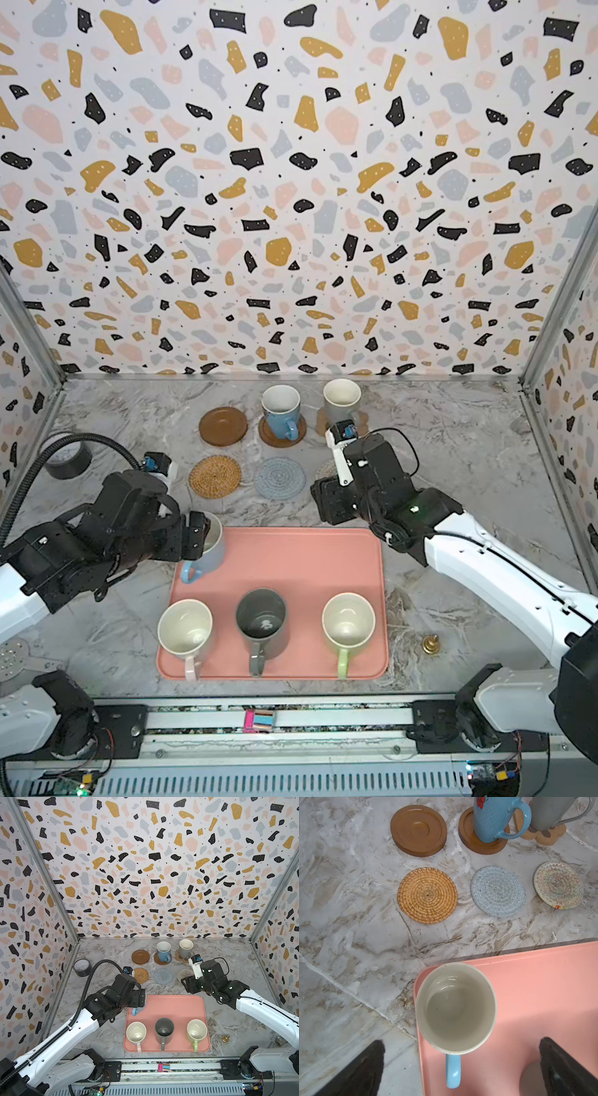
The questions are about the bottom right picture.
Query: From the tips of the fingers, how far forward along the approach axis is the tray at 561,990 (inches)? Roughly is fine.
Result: ~7 in
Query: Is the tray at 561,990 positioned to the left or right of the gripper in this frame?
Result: Right
